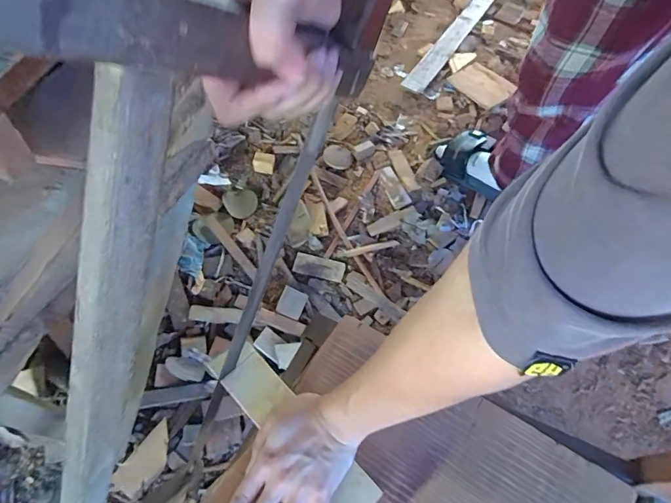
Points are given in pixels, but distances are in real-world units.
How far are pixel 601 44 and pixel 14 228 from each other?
685 millimetres

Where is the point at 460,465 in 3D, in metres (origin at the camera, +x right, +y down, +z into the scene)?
(0.126, 0.215, 0.418)

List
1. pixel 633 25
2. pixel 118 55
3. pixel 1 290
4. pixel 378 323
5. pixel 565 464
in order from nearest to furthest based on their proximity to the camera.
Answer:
1. pixel 118 55
2. pixel 1 290
3. pixel 565 464
4. pixel 633 25
5. pixel 378 323

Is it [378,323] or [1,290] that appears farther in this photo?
[378,323]

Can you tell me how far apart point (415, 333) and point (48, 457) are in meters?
0.88

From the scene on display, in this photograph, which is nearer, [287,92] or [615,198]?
[615,198]

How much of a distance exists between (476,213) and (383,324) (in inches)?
15.87

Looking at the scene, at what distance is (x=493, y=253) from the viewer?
0.20 metres

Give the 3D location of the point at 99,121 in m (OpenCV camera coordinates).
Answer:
(-0.101, -0.056, 0.179)

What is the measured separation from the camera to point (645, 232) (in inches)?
4.94

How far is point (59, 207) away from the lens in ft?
1.16

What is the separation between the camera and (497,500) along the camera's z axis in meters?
0.40

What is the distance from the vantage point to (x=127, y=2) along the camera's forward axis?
147 millimetres

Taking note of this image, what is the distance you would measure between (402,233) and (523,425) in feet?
2.26

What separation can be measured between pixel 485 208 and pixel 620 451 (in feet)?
2.00

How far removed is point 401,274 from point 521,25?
1.22 meters

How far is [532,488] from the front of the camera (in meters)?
0.40

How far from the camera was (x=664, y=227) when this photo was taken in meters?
0.12

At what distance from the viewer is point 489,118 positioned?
126.0 centimetres

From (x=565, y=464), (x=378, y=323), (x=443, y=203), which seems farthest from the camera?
(x=443, y=203)

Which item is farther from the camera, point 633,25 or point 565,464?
point 633,25

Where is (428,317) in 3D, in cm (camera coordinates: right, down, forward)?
(5.5, 4.0, 24.9)

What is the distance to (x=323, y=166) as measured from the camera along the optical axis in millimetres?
1185
